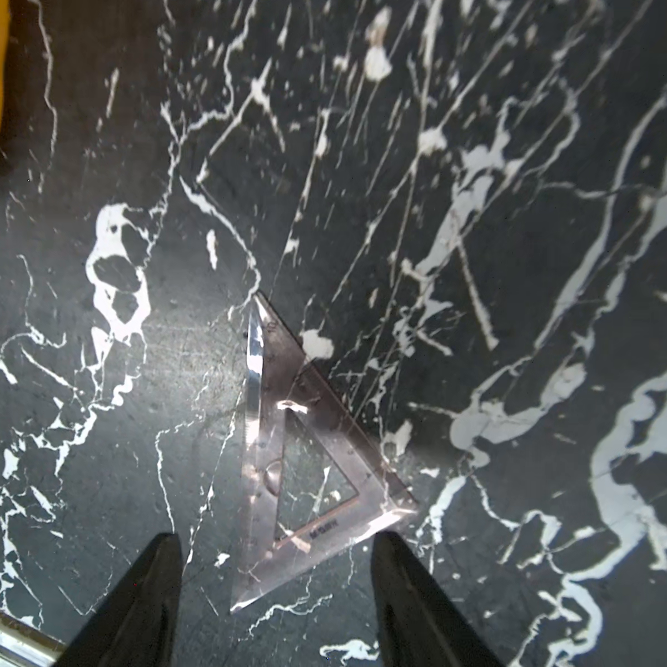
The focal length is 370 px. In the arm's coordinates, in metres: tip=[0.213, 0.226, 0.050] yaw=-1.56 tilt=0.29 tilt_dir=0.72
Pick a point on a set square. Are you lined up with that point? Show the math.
Set square: at (260, 416)
Spot straight below the gripper: (302, 463)
Offset right in the picture ≈ -0.015 m
Offset up in the picture ≈ 0.016 m
Picture right, in the arm's axes = (cos(yaw), sin(yaw)) = (cos(-1.56), sin(-1.56)) = (0.011, -1.000)
Picture up, in the arm's axes = (-sin(yaw), cos(yaw)) = (1.000, 0.011)
Move = offset right · picture right + offset up · picture up = -0.015 · (0.011, -1.000) + 0.016 · (1.000, 0.011) = (0.016, 0.015) m
New position = tip + move = (0.213, 0.226) + (0.016, 0.015) = (0.229, 0.241) m
Length of the move = √(0.016² + 0.015²) = 0.022 m
Lined up (within 0.02 m)? 0.022 ≥ 0.02, so no
